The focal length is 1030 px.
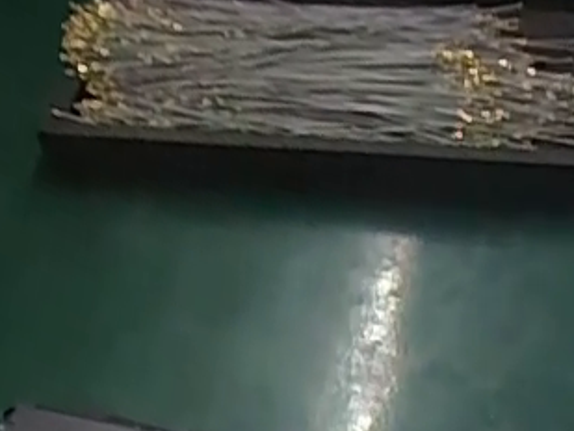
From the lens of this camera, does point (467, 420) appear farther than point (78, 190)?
No

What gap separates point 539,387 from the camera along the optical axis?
34.7 cm

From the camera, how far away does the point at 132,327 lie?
37.5 centimetres

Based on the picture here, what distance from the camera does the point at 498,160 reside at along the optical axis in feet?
1.360

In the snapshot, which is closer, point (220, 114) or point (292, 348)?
point (292, 348)

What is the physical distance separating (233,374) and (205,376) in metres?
0.010

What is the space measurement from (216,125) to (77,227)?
7.3 centimetres

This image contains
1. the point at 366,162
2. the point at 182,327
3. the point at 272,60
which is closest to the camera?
the point at 182,327

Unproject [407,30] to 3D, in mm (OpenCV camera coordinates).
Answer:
(57, -88, 489)

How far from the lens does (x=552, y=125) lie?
1.469 feet

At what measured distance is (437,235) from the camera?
421 millimetres

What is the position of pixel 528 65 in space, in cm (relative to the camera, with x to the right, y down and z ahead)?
(11.2, -6.9, 47.4)

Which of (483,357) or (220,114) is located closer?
(483,357)

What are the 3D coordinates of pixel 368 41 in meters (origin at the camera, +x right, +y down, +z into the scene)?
(0.037, -0.079, 0.471)

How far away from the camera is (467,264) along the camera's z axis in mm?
398

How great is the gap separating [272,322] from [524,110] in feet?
0.523

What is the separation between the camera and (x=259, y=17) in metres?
0.504

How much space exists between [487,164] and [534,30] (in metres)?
0.129

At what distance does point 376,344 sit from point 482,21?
8.23 inches

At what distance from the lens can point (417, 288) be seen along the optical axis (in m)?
0.386

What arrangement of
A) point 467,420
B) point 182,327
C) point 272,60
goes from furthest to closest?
point 272,60 → point 182,327 → point 467,420

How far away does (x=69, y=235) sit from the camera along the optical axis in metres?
0.415

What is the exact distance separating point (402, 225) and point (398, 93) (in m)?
0.065
